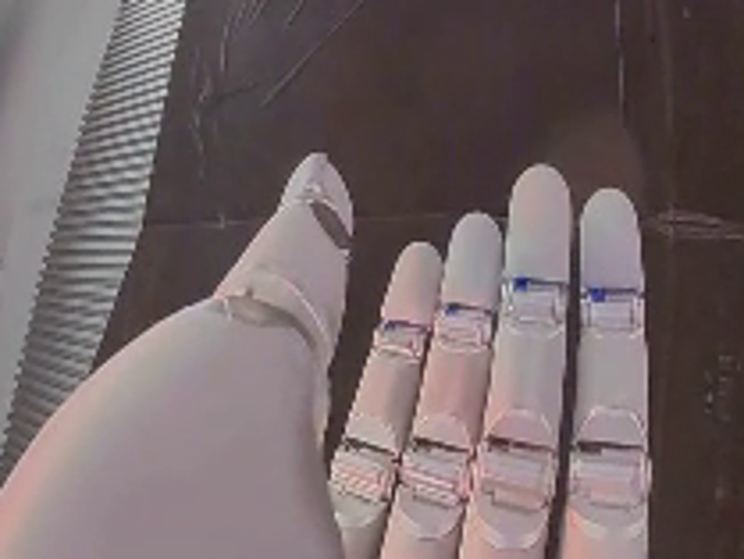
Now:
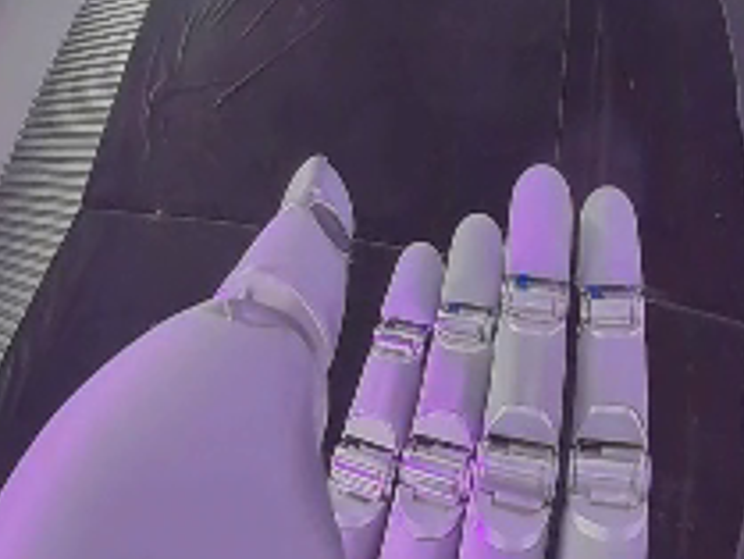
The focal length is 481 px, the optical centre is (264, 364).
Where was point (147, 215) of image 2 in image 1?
[214, 224]
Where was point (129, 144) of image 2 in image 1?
[184, 155]
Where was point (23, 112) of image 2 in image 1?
[71, 141]
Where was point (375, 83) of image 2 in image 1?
[428, 55]
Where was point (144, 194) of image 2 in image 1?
[207, 203]
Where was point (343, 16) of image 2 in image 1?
out of view
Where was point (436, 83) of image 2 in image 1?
[489, 46]
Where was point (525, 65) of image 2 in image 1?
[576, 13]
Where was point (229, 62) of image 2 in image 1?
[276, 57]
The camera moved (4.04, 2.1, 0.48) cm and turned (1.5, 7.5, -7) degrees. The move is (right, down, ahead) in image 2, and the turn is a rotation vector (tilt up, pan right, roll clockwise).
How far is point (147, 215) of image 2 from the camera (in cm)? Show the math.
Same point in image 1: (214, 224)
Lens distortion: too large to triangulate
Depth ≈ 101.5 cm
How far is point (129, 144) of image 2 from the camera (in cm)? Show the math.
Same point in image 1: (184, 155)
Lens distortion: too large to triangulate
Depth ≈ 111.8 cm
